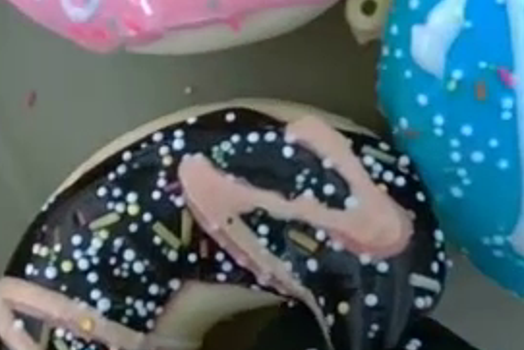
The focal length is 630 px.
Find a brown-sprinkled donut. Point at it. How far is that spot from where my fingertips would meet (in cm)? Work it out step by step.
Where the fingertips would meet: pixel (344, 310), depth ≈ 10.9 cm
Brown-sprinkled donut: pixel (248, 207), depth ≈ 8.5 cm
Ahead = object depth - fingertip depth = 8.5 - 10.9 = -2.4 cm
Right of the fingertips ≈ -1.5 cm
Down from the fingertips ≈ -1.8 cm
Straight-line distance = √(ahead² + right² + down²) = √((-2.4)² + (-1.5)² + (-1.8)²) = 3.4 cm
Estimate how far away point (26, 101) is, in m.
0.110
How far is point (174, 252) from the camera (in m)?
0.087
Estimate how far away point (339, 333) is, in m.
0.084
